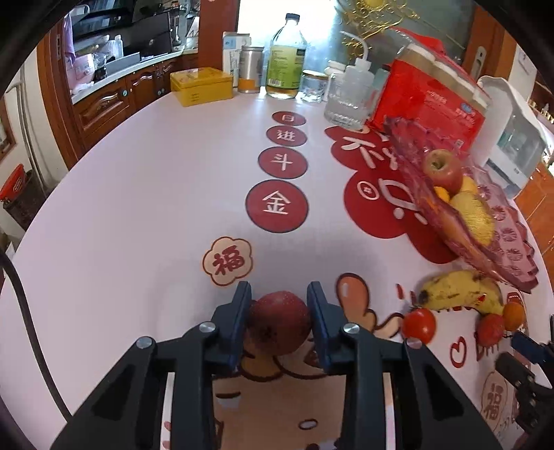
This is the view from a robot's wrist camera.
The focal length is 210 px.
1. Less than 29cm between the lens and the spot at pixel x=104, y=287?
yes
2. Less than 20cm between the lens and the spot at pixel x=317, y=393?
yes
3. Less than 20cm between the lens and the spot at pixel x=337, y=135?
no
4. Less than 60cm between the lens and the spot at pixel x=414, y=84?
yes
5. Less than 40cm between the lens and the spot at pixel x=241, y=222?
yes
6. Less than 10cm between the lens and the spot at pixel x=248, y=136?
no
